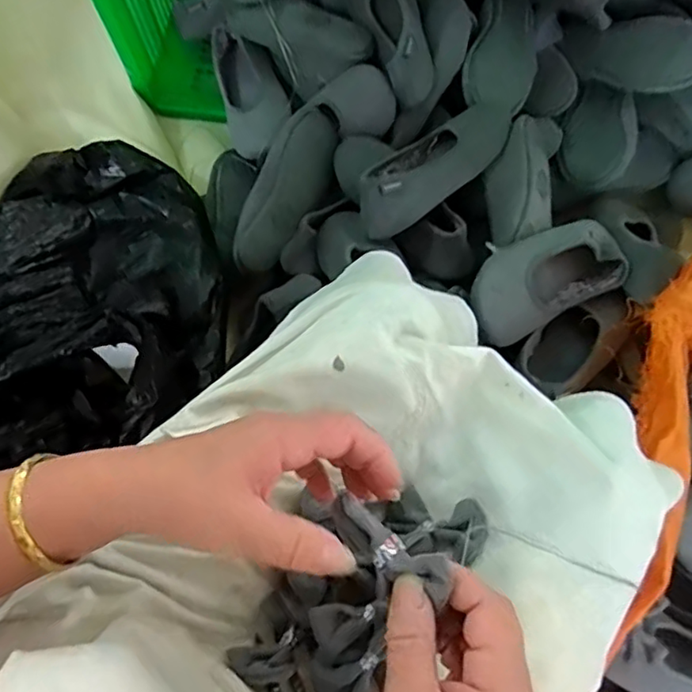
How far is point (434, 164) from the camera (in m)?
0.725
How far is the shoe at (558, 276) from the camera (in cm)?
71.3
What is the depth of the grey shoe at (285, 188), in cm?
80.8
